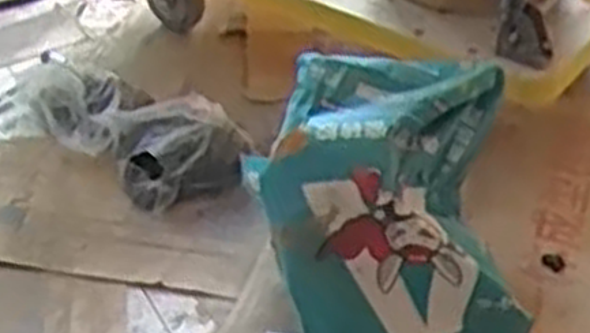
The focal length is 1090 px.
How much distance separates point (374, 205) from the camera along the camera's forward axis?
47.14 inches

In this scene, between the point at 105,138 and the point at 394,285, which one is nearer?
the point at 394,285

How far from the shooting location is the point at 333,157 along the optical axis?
120.6 cm

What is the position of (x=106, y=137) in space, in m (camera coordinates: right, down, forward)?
(-0.278, -0.043, 1.601)

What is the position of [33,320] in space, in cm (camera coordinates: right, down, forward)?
(-33.4, 19.5, 136.4)

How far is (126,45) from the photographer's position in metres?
1.91

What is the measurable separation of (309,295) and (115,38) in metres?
0.83

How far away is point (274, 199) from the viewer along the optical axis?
1.22 meters

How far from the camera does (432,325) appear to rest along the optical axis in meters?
1.26

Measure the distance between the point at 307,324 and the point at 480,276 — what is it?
20.3 centimetres

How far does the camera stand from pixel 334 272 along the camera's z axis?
1240 millimetres

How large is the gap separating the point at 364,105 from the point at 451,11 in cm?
41.4

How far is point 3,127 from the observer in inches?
66.56

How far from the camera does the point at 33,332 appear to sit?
1.35 m

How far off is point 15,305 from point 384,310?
1.594 ft

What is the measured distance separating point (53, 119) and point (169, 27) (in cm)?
33.1

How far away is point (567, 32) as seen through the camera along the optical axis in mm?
1547

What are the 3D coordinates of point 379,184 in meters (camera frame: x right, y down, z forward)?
(0.091, 0.020, 1.189)

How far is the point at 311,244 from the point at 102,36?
822mm
